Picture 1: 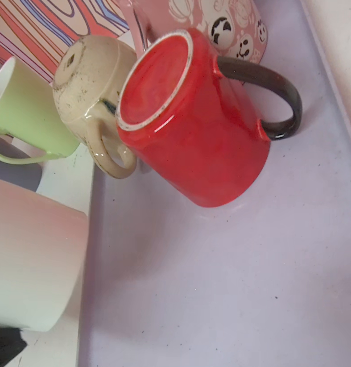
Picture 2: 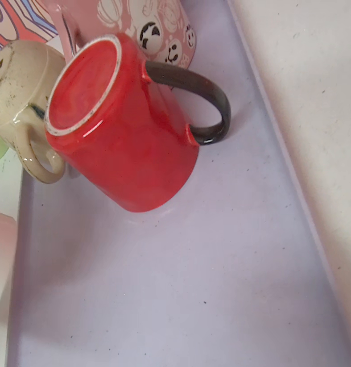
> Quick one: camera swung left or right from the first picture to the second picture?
Right.
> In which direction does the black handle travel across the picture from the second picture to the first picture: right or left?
Right.
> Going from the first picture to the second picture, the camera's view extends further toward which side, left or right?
Right.
